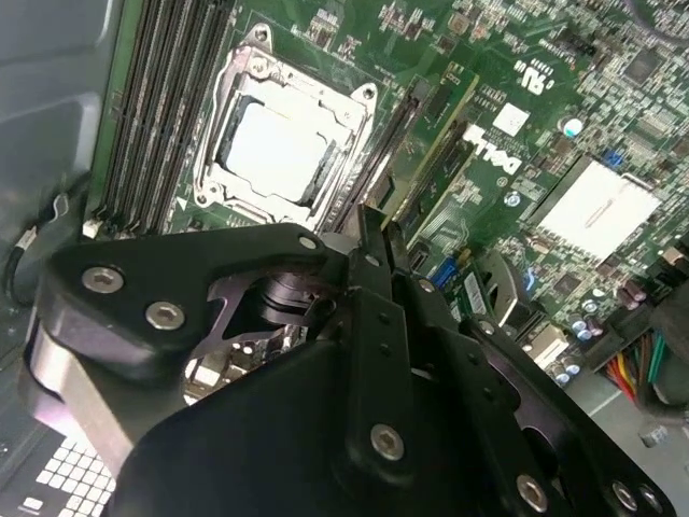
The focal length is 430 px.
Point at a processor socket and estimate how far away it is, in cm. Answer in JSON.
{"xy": [285, 137], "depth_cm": 21.2}
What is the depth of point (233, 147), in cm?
21.8
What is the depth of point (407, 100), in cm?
20.0
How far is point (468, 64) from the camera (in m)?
0.20
